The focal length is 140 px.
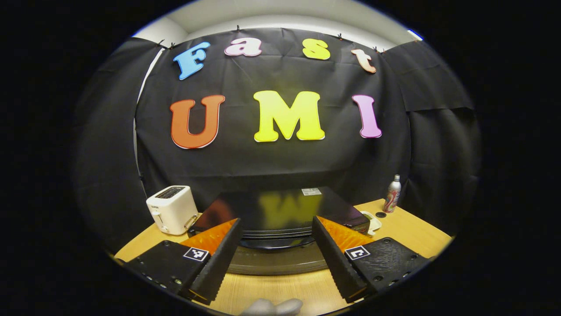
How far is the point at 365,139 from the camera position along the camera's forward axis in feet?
2.039

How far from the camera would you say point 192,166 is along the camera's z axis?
54.6 centimetres

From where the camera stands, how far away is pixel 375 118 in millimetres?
614

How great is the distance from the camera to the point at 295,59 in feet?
1.827

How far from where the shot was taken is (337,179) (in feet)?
2.052

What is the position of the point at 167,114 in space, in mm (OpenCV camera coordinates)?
(-557, -265, 492)

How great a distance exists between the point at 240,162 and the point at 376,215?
61.0 centimetres

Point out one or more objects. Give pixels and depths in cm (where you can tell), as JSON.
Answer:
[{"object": "small white dish", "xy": [371, 221]}, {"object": "white toaster", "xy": [172, 209], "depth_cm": 32.2}, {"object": "bottle", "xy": [393, 193], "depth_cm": 39.3}, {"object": "oven", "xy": [281, 219], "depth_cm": 21.8}, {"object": "wooden table", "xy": [271, 289]}]

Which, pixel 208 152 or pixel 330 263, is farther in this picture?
pixel 208 152

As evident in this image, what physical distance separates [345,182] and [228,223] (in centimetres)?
63.7

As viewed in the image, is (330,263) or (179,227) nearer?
(330,263)

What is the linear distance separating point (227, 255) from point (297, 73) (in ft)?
2.561

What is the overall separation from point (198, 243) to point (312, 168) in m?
0.571

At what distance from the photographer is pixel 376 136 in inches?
24.46

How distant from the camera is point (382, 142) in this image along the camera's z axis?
2.058 feet

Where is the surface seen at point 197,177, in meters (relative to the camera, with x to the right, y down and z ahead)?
(-0.369, 0.083, 0.553)

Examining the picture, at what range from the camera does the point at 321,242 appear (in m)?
0.105

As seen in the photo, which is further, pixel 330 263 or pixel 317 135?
pixel 317 135
